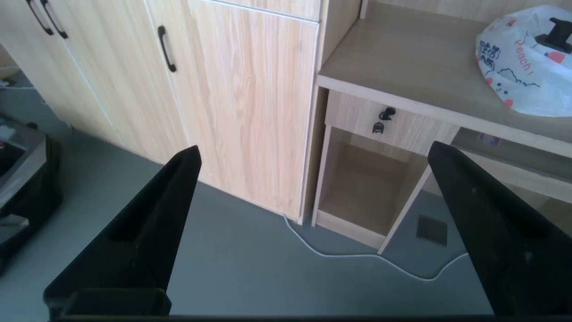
**Depth estimate for the pale wood-grain cabinet at (x=250, y=98), please. In m, please.**
0.708m

**Quick one: depth of the smooth grey floor at (x=231, y=259) in m?**
0.974m

**Checking: how far is the point at (x=45, y=260) from my camera right now in m?**
0.949m

**how far is the pale wood-grain cabinet at (x=250, y=98) from the smooth grey floor at (x=231, y=259) in real life
In m, please.**
0.549m

**Depth estimate for the point at (x=88, y=50), please. In m, please.**
0.834m

**depth from camera for the point at (x=79, y=162)
In m, please.**
1.178m

**For this image, is the point at (x=311, y=203) less than 2m away from the camera? Yes or no?**
yes

**Using depth, how far is the point at (x=45, y=260) from the point at (x=266, y=281) in m?**
0.721m

